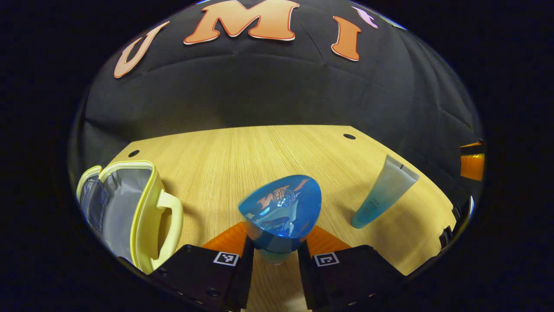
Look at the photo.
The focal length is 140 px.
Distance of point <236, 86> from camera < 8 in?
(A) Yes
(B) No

(B) No

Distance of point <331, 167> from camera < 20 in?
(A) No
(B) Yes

(B) Yes

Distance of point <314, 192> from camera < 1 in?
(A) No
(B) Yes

(A) No

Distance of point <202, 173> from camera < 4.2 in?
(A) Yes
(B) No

(B) No

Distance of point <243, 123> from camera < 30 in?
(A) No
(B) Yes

(B) Yes

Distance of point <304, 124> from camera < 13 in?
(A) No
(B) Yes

(A) No

